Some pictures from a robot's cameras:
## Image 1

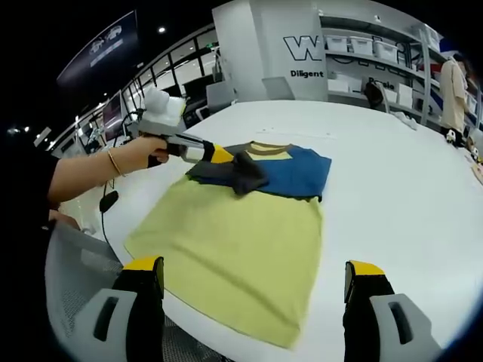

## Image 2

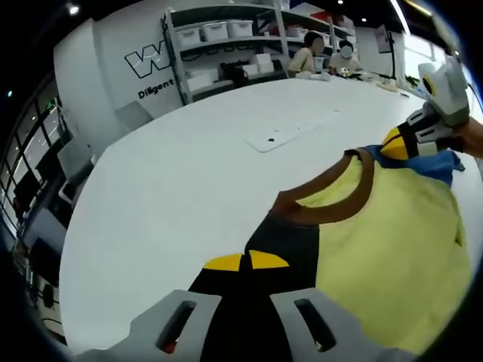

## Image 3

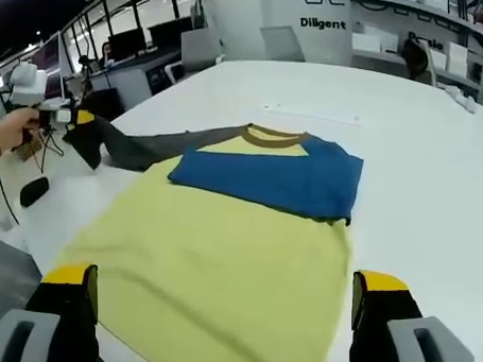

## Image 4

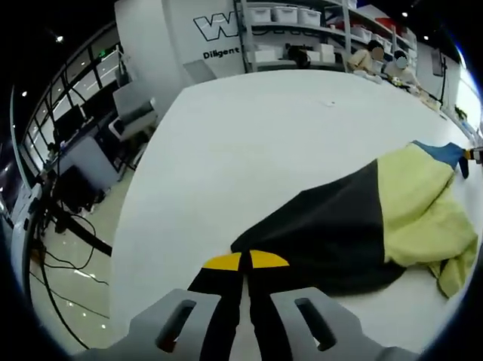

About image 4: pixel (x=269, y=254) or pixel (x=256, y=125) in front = pixel (x=269, y=254)
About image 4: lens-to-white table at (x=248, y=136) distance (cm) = 28
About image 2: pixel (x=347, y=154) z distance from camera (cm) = 18
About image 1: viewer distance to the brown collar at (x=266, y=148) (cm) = 44
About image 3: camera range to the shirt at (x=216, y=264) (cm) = 24
